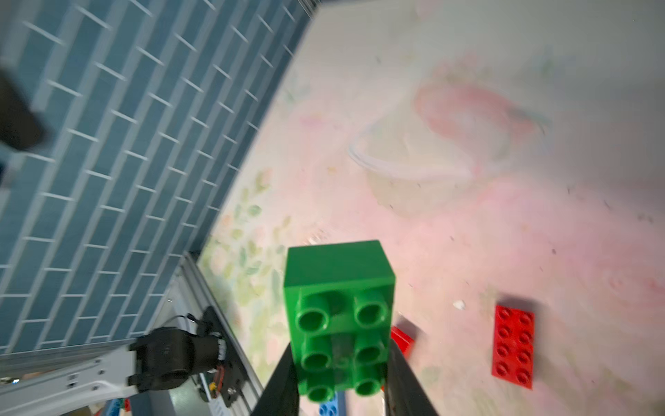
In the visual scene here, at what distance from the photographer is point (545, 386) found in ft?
0.74

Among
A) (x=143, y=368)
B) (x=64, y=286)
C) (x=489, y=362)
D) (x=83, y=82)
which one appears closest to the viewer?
(x=489, y=362)

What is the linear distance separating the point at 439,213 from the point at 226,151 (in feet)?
1.80

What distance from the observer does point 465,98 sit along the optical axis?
1.105 feet

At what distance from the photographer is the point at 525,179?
273 mm

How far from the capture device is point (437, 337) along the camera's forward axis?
0.28 metres

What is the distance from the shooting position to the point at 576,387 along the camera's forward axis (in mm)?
214

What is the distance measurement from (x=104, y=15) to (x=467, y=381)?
2.474 ft

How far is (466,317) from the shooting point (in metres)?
0.27

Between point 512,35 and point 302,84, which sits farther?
point 302,84

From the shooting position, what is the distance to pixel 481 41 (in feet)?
1.13

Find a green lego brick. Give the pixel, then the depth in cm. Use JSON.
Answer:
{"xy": [340, 309], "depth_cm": 7.1}

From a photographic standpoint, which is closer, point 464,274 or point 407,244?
point 464,274

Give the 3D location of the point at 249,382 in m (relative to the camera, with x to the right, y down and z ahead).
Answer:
(-0.159, 0.288, 0.433)

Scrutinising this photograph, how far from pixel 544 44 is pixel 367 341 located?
16.30 inches

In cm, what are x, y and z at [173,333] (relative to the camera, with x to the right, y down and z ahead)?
(-27.7, 18.8, 39.8)

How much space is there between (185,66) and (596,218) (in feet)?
2.33

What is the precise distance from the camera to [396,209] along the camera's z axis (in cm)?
35.5
